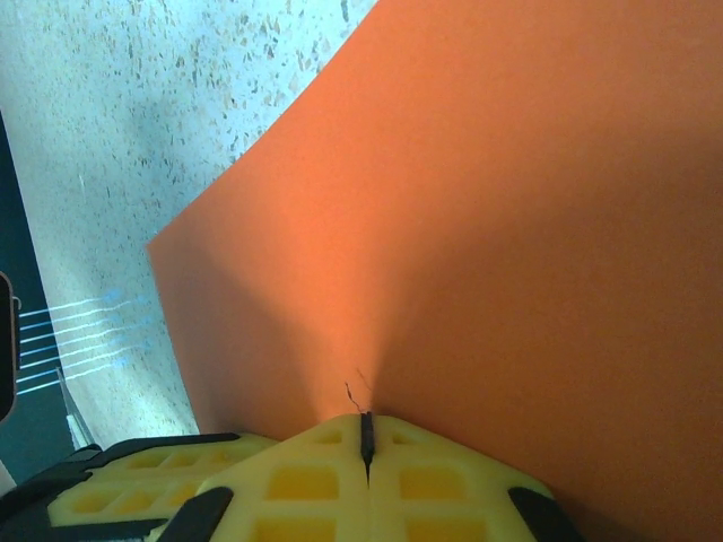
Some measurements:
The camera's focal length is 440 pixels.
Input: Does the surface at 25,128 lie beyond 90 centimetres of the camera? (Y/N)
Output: N
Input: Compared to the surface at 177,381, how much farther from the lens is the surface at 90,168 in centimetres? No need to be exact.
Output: 3 centimetres
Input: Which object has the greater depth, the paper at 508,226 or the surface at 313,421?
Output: the surface at 313,421
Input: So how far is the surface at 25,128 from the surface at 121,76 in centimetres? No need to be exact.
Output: 29 centimetres
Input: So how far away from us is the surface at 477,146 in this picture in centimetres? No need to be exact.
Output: 6 centimetres
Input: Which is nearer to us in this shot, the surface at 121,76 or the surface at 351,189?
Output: the surface at 351,189
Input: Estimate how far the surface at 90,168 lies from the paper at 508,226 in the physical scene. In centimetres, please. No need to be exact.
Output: 25 centimetres
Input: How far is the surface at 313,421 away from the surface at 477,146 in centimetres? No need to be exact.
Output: 8 centimetres
